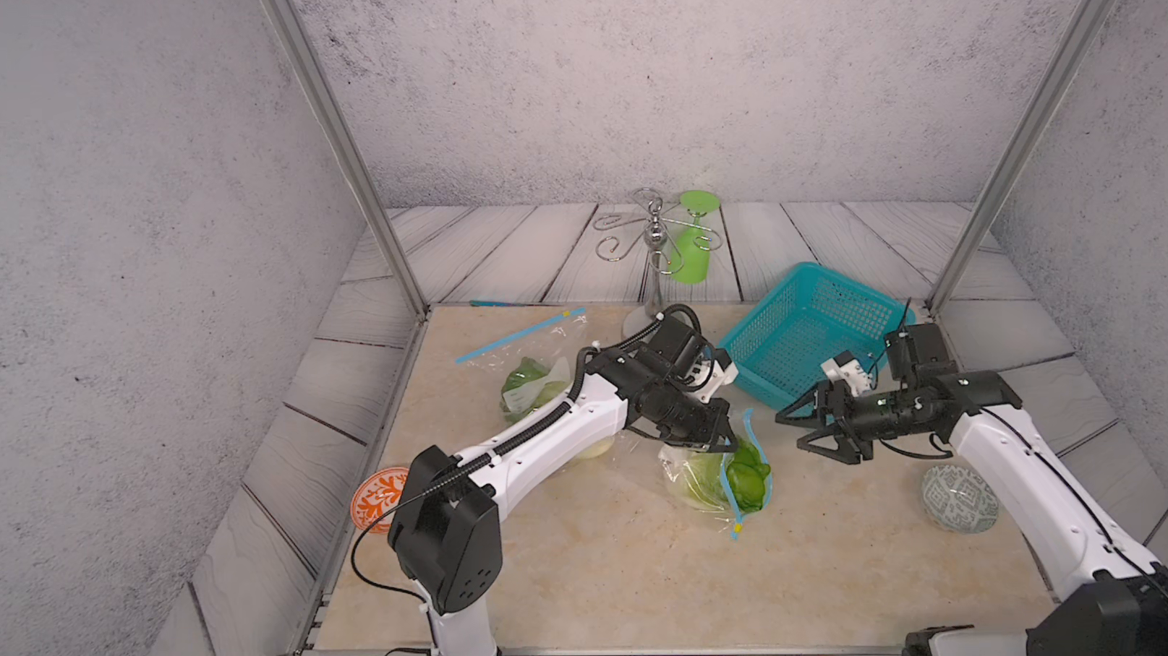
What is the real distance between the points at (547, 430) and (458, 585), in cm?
15.0
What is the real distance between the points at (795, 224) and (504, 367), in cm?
65.4
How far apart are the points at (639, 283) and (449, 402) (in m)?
0.478
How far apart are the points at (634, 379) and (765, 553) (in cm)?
45.6
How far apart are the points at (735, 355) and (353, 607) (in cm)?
76.7
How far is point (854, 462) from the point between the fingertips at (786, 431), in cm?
9.6
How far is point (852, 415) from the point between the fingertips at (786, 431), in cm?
10.7
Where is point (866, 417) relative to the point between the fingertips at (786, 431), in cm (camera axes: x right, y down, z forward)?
7.6, -3.1, -8.9
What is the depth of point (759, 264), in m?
1.198
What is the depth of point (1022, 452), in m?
0.503
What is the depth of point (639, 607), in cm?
82.0
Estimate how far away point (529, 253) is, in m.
1.175
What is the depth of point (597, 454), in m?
0.947
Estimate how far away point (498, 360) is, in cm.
105.9
